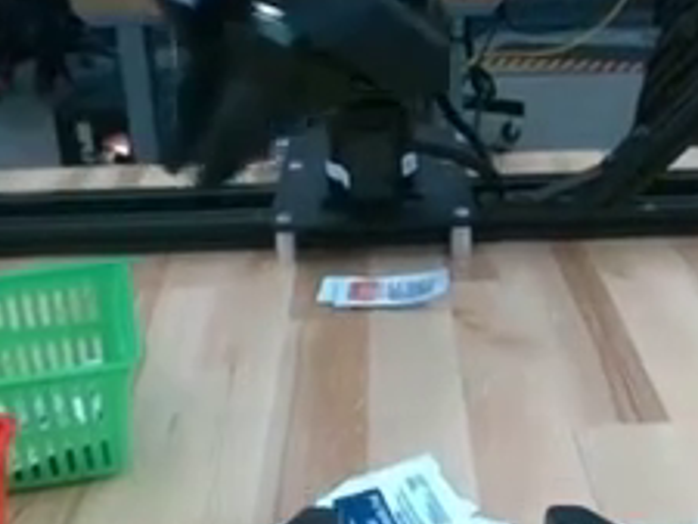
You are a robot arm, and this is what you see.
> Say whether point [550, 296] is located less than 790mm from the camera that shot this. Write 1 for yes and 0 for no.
1
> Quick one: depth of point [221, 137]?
441mm
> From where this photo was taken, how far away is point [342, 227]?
622mm
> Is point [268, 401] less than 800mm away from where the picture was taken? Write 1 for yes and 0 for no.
1
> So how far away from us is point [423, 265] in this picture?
607mm
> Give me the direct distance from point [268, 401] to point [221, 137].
121mm
